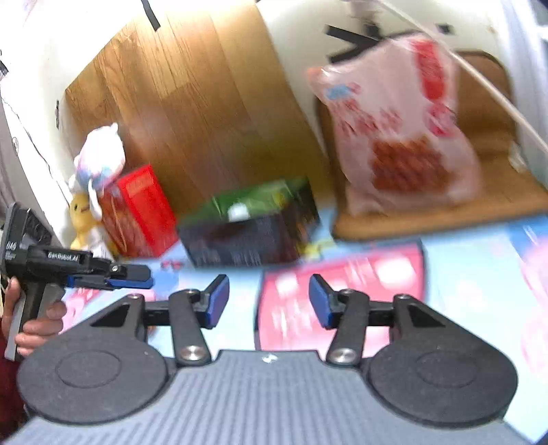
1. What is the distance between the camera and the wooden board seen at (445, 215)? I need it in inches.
10.6 in
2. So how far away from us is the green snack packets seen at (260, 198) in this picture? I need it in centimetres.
44.9 cm
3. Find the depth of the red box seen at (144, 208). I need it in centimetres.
51.5 cm
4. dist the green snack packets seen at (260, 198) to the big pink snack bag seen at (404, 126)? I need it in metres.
0.266 m
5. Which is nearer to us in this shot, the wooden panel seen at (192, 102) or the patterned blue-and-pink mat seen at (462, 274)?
The patterned blue-and-pink mat
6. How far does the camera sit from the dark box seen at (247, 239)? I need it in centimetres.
35.7 cm
